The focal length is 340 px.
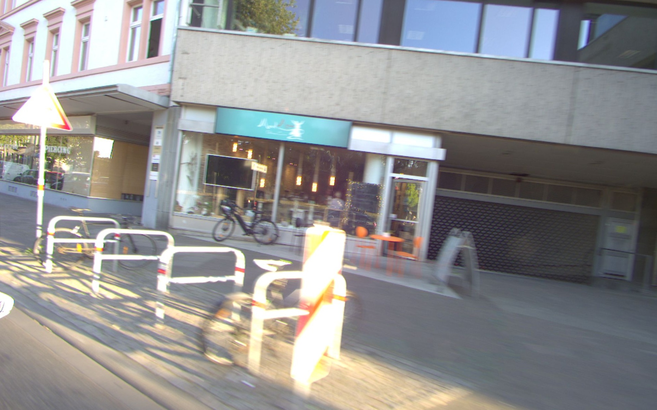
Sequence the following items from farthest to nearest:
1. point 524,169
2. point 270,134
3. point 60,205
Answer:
point 60,205
point 524,169
point 270,134

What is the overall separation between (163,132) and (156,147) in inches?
21.0

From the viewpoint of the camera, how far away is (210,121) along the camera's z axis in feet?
31.7

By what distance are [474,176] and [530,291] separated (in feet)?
18.0

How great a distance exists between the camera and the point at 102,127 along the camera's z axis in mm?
12426

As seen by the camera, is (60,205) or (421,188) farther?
(60,205)

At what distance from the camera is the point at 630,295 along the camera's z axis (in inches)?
347

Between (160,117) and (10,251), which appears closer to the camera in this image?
(10,251)

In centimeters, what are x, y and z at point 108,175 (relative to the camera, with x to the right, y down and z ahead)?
(-837, -142, 1278)

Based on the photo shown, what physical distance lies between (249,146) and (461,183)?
757 cm

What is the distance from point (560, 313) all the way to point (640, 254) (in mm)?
8526

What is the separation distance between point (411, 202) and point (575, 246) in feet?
31.8

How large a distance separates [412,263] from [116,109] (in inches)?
410

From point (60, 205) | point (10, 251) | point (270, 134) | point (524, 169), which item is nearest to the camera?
point (10, 251)

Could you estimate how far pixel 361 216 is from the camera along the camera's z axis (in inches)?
370

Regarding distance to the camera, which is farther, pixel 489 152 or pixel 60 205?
pixel 60 205

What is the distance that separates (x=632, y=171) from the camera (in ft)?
32.6

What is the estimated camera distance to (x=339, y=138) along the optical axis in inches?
356

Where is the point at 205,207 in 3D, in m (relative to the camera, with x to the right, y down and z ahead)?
(-3.87, -0.20, 10.45)

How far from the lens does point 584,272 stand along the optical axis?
38.7 feet

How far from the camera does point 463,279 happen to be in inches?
304

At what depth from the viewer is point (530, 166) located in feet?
35.4

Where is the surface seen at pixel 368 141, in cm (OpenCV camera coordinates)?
(105, -190, 916)
